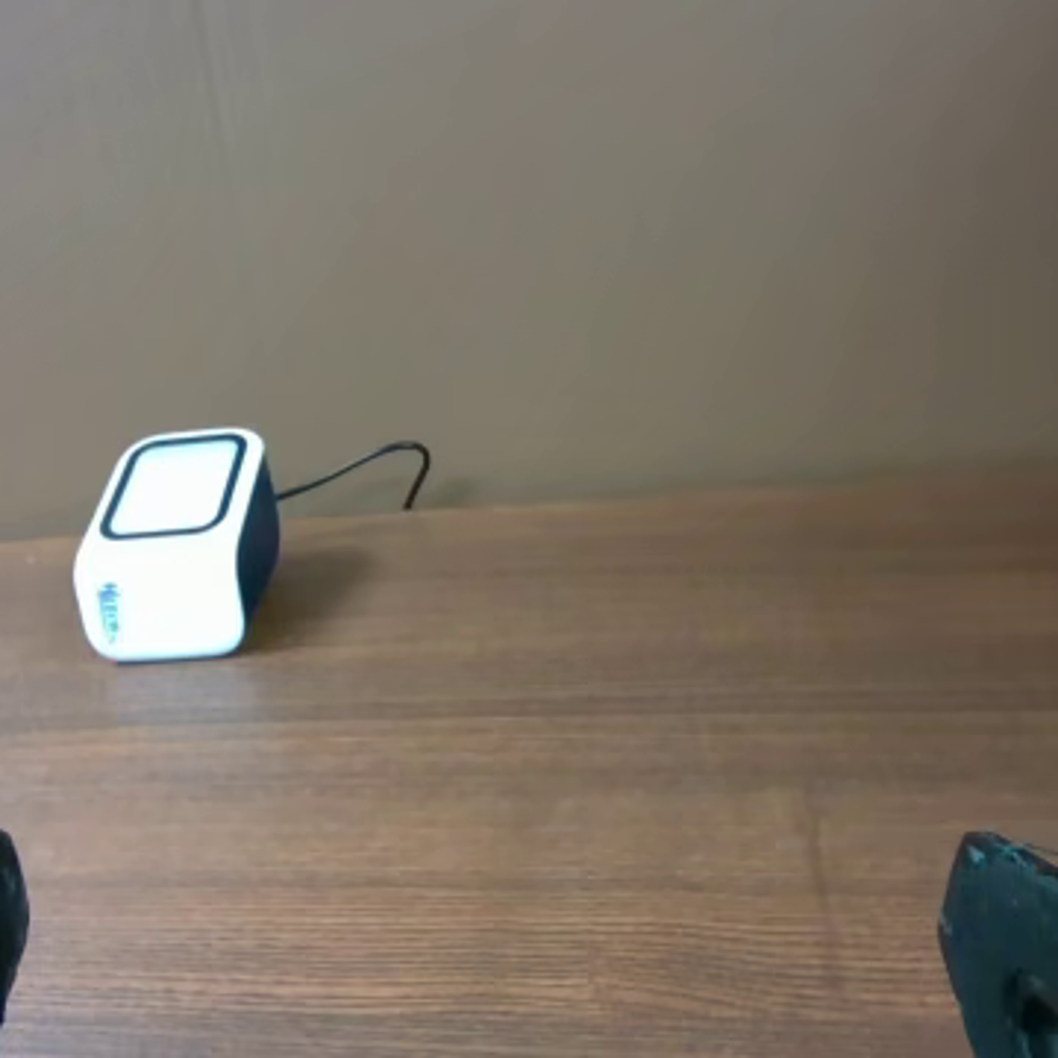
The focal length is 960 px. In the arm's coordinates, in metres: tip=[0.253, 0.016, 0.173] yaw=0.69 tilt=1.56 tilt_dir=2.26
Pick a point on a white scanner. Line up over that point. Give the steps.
White scanner: pixel (168, 551)
Going straight down, the gripper lands: below the image
Offset right in the image: about -0.181 m
Offset up in the image: about 0.365 m
Image right, in the arm's axes = (cos(yaw), sin(yaw)) = (cos(0.69), sin(0.69)) = (0.771, 0.637)
Image up, in the arm's axes = (-sin(yaw), cos(yaw)) = (-0.637, 0.771)
Move = offset right * image right + offset up * image up = -0.181 * (0.771, 0.637) + 0.365 * (-0.637, 0.771) = (-0.372, 0.166) m
Target = tip + move = (0.253, 0.016) + (-0.372, 0.166) = (-0.119, 0.182) m
Distance to move = sqrt((-0.372)^2 + 0.166^2) = 0.407 m
Already lined up (within 0.02 m)? 0.407 >= 0.02, so no
